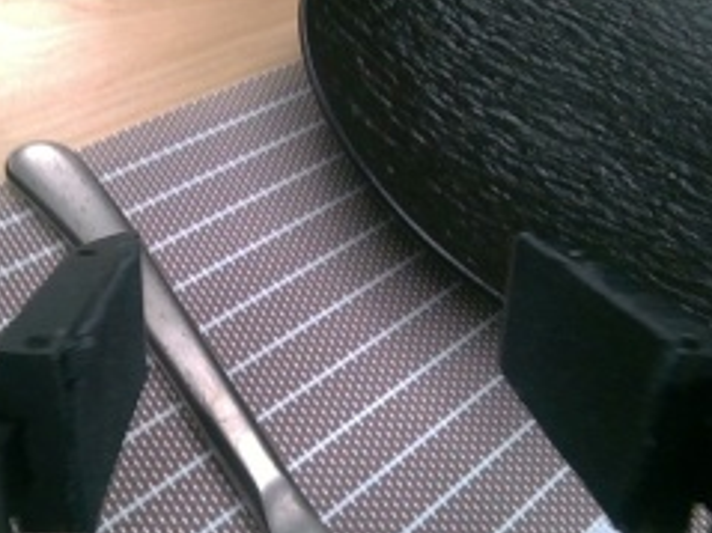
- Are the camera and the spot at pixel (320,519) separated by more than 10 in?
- no
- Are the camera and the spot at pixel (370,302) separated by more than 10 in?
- no
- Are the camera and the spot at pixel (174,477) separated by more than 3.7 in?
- yes
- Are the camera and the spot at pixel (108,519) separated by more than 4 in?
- yes
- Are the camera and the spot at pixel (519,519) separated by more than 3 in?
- yes
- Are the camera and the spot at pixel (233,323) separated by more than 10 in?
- no
